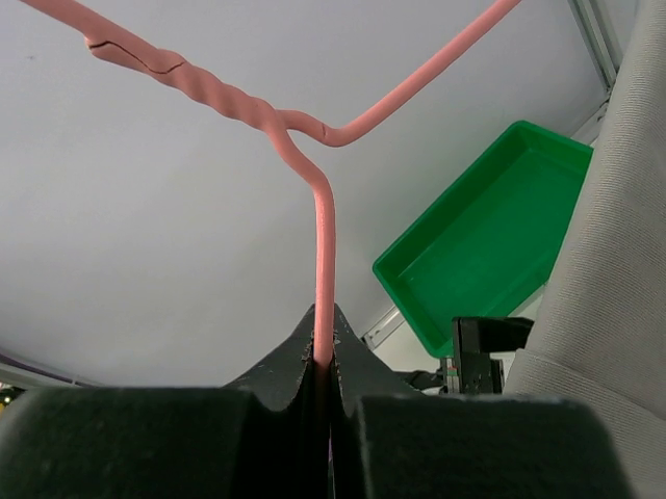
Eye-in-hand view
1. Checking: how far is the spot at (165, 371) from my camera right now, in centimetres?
77.6
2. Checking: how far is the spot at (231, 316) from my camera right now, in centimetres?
74.9
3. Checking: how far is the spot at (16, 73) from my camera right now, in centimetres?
46.7
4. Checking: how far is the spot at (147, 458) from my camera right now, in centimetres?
3.1
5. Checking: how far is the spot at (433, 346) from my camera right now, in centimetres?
59.9
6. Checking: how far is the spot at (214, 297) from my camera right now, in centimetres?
71.6
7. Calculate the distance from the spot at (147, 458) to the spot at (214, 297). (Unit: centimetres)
71.5
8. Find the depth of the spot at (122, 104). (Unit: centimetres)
51.5
